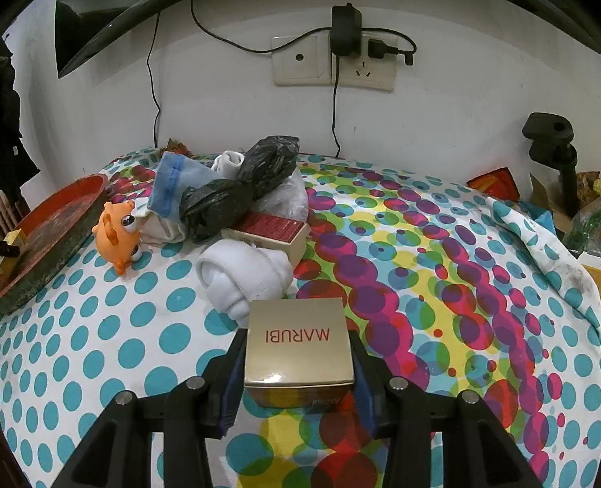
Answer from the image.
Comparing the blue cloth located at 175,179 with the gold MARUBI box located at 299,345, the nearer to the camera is the gold MARUBI box.
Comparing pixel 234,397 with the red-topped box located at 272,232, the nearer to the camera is pixel 234,397.
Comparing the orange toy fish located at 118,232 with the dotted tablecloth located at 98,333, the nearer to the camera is the dotted tablecloth.
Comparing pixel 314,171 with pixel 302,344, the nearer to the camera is pixel 302,344.
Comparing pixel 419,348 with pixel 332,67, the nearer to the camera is pixel 419,348.
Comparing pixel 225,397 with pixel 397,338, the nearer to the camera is pixel 225,397.
